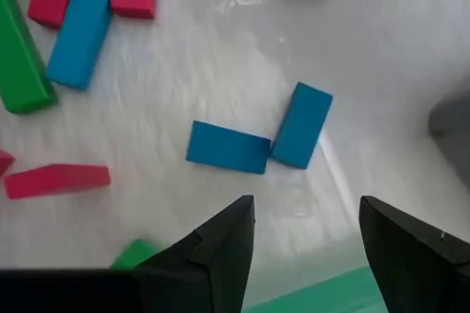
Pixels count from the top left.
Which object is more distant from the gripper's fingertips, the red block at (59,178) or the green block at (26,89)? green block
For moving the blue block at (82,32) to the green block at (26,89), state the direction in the image: up or down. down
Is the blue block at (82,32) situated to the left of the gripper? Yes
